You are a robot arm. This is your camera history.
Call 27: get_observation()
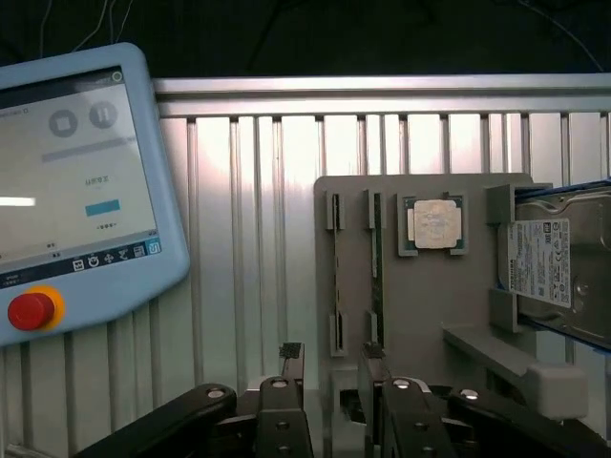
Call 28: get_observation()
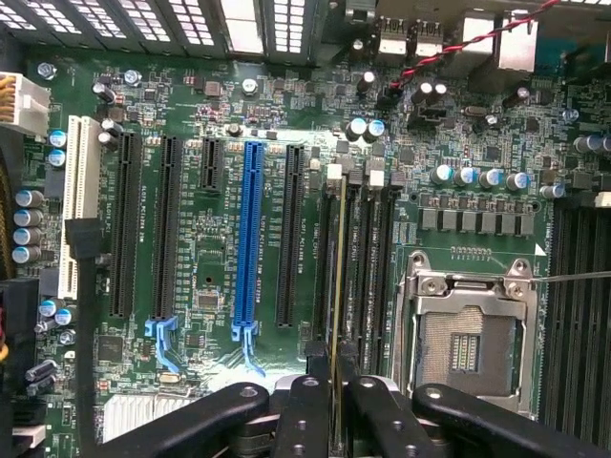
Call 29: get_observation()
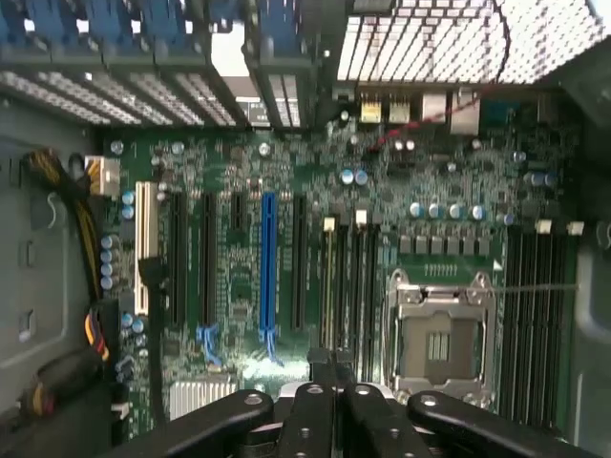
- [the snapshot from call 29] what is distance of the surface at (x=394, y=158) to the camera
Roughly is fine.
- 10 inches.
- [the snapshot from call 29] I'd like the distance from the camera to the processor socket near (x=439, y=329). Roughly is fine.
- 10 inches.
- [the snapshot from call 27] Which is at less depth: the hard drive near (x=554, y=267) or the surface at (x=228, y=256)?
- The hard drive near (x=554, y=267).
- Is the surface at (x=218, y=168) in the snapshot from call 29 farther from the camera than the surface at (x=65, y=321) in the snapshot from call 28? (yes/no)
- Yes.
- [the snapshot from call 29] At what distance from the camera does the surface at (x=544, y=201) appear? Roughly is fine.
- 10 inches.
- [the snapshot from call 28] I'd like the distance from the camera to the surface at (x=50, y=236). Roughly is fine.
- 7 inches.
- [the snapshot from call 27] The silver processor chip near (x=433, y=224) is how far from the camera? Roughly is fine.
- 13 inches.
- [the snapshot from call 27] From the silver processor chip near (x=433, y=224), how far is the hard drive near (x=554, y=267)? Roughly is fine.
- 4 inches.
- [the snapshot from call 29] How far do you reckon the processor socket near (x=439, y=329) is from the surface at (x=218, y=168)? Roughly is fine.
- 7 inches.
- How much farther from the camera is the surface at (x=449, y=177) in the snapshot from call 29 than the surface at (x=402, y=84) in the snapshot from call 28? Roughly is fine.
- 3 inches.
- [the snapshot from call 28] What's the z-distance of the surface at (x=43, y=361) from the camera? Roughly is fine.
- 7 inches.
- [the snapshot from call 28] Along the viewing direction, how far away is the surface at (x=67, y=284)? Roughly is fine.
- 7 inches.
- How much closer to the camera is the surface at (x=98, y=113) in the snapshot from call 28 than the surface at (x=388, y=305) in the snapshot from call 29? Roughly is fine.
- 3 inches.
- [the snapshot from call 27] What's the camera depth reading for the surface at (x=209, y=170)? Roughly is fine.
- 14 inches.
